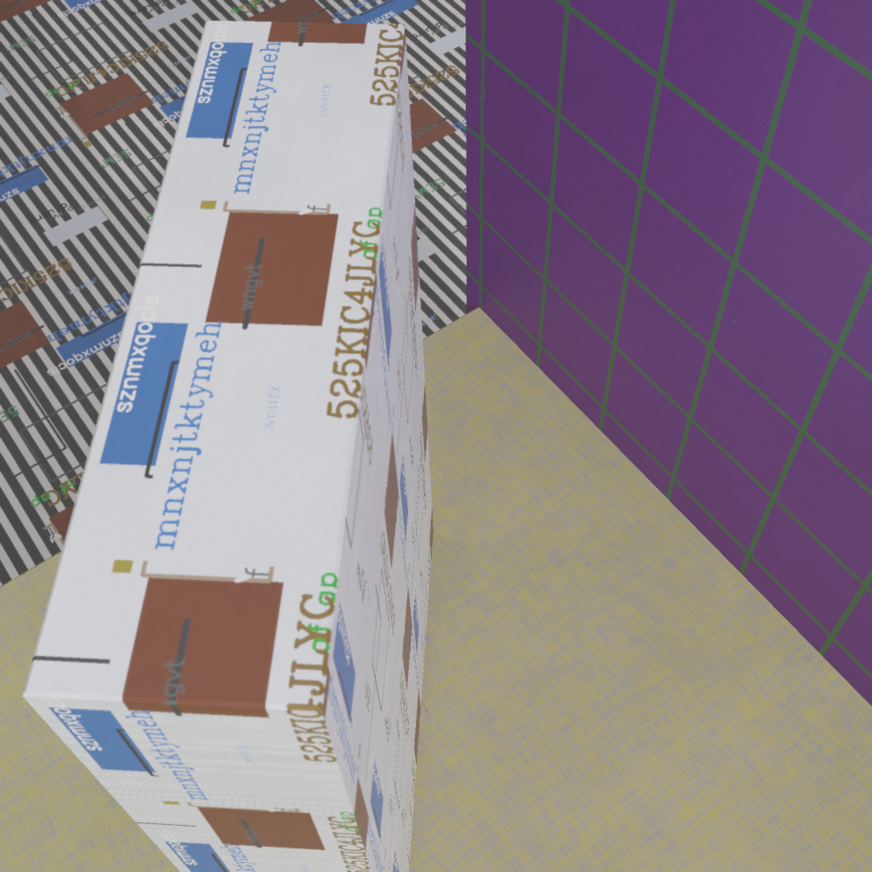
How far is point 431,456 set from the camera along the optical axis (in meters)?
0.59

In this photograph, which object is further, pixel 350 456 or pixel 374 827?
pixel 374 827

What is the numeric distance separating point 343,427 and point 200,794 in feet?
0.30

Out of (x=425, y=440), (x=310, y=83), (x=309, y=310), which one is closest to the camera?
(x=309, y=310)

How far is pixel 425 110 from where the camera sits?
2.01 metres

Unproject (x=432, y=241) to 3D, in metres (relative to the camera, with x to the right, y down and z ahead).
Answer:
(-0.006, -0.311, 1.838)

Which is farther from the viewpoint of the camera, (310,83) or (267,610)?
(310,83)

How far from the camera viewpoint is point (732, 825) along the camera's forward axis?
0.48 m

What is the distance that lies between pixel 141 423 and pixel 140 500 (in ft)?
0.06

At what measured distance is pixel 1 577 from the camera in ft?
5.00

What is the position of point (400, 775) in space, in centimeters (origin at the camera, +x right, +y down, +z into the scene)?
(-1.3, 12.1, 40.9)

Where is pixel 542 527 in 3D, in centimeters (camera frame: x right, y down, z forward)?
(5.2, 4.5, 56.3)

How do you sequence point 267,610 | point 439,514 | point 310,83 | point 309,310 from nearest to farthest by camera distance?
point 267,610 < point 309,310 < point 310,83 < point 439,514

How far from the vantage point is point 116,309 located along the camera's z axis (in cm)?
177.7

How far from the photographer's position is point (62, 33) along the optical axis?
2.15 metres

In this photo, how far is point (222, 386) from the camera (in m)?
0.25

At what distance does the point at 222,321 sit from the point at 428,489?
0.26 metres

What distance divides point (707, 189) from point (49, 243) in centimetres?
162.8

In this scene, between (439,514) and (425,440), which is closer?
(425,440)

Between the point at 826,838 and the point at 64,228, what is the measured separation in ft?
5.50

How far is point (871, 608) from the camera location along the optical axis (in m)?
0.47

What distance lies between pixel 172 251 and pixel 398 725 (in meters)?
0.19

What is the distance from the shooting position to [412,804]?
0.48 metres
